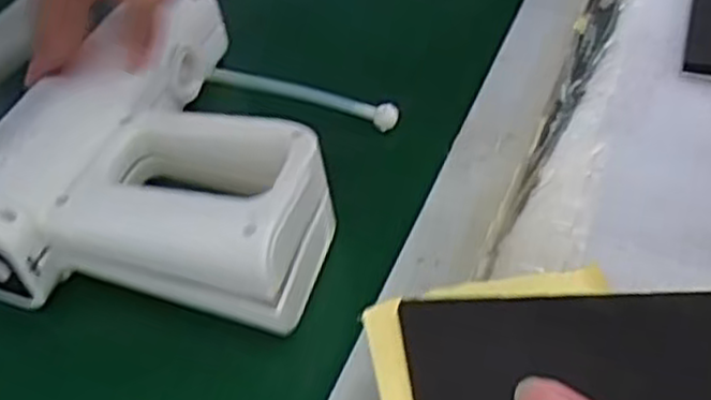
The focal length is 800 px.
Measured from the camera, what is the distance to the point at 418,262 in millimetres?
378

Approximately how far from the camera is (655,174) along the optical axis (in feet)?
1.309

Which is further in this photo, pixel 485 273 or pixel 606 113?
pixel 606 113

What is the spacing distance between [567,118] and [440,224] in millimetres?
98

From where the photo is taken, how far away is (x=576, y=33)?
48.8 centimetres

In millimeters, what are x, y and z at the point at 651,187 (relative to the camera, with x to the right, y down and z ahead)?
(149, -6, 394)

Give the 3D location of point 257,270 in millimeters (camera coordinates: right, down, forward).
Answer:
(-39, 29, 328)

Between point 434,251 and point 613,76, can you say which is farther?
point 613,76

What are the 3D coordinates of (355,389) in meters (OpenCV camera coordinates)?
(0.000, 0.078, 0.328)

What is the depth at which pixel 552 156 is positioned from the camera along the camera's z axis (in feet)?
1.327

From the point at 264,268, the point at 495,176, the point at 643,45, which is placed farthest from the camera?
the point at 643,45

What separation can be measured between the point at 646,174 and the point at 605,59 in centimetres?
9.1

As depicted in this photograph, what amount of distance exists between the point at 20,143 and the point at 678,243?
316 millimetres

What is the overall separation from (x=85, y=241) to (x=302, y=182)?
102 millimetres

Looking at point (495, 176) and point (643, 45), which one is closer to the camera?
point (495, 176)

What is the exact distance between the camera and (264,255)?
0.327 m

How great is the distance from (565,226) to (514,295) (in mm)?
88

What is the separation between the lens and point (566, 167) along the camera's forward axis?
400mm

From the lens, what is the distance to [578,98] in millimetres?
439

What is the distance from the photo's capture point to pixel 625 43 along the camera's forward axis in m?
0.466

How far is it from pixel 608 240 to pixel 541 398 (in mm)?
133

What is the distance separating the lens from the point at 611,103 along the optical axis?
0.429 m

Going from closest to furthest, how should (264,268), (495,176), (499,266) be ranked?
(264,268), (499,266), (495,176)
